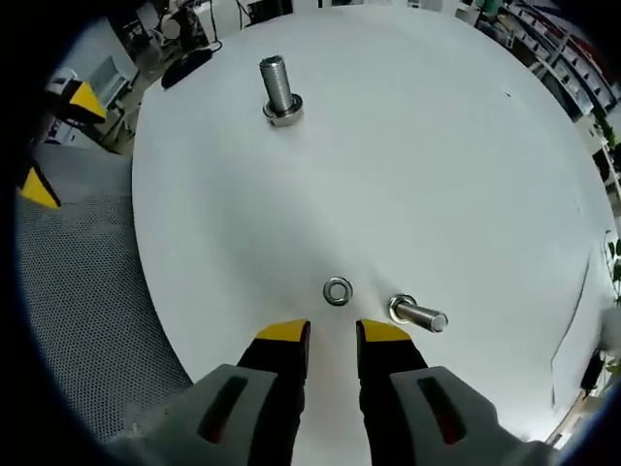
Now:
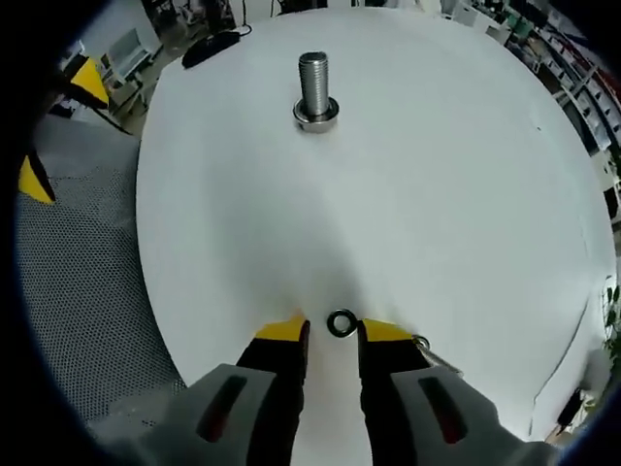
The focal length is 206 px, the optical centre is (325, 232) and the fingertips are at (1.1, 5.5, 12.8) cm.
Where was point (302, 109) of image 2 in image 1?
[270, 107]
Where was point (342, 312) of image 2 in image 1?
[339, 281]
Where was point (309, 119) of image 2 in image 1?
[277, 115]
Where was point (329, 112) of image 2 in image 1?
[294, 106]
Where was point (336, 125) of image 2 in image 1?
[302, 117]
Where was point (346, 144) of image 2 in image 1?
[315, 133]
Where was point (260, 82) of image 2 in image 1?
[233, 90]
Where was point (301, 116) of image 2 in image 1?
[270, 113]
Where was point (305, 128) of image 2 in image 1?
[275, 123]
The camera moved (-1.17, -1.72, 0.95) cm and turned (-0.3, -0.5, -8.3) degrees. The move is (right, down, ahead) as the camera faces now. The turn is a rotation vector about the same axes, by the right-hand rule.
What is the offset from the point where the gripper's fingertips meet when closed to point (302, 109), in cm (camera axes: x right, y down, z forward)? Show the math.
In image 1: (270, 107)
Lens distortion: too large to triangulate
Depth by eye ≈ 14.1 cm
Right of the camera ≈ -1.8 cm
Down from the camera ≈ -9.7 cm
Offset = (right, down, depth) − fingertips = (-1.8, -9.7, 14.1) − (1.1, 5.5, 12.8) = (-2.9, -15.2, 1.3) cm
Between the fingers? no
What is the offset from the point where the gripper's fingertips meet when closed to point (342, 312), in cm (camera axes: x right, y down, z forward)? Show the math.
In image 1: (339, 281)
Lens distortion: too large to triangulate
Depth by eye ≈ 12.5 cm
Right of the camera ≈ 1.1 cm
Down from the camera ≈ 5.2 cm
Offset = (right, down, depth) − fingertips = (1.1, 5.2, 12.5) − (1.1, 5.5, 12.8) = (0.0, -0.3, -0.3) cm
Between the fingers? yes
